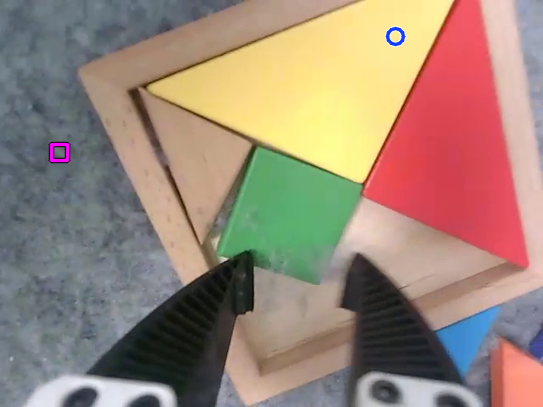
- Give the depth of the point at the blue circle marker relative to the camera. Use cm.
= 11.0
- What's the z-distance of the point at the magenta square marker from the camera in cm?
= 11.5
